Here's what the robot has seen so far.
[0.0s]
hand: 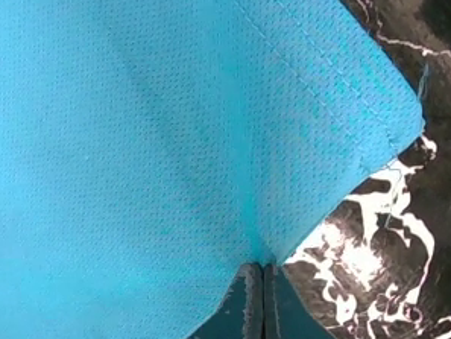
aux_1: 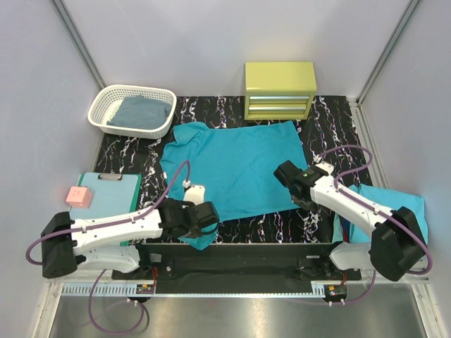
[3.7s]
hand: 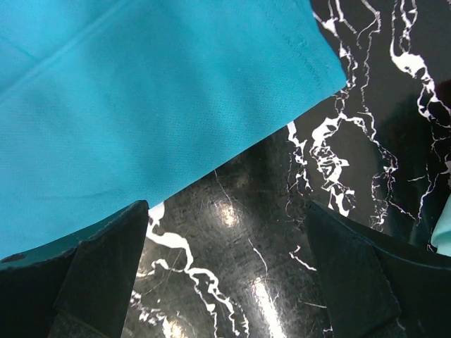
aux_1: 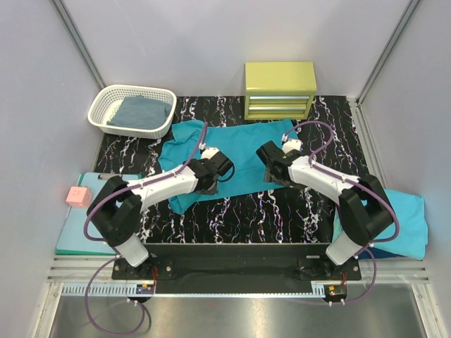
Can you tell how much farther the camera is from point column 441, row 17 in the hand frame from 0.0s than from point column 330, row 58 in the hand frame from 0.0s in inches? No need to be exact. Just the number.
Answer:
2
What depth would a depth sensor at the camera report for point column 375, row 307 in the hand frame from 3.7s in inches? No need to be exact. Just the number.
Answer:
3
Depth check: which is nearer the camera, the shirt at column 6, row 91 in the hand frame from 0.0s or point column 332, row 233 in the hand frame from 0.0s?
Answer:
shirt at column 6, row 91 in the hand frame from 0.0s
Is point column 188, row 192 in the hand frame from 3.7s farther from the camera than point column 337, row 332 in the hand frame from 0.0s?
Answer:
no
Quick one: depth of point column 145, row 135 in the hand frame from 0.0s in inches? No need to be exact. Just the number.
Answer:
7
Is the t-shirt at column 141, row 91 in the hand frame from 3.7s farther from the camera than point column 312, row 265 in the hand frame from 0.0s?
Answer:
no
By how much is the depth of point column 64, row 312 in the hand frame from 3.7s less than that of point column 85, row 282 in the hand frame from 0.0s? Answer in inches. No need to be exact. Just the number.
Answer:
4
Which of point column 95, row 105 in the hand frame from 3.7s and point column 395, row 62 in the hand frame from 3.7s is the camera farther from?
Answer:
point column 395, row 62 in the hand frame from 3.7s
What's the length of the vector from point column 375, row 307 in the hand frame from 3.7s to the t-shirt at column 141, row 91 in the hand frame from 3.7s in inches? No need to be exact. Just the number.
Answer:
6
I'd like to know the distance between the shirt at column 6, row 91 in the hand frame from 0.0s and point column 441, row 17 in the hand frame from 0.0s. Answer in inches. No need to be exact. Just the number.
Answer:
6
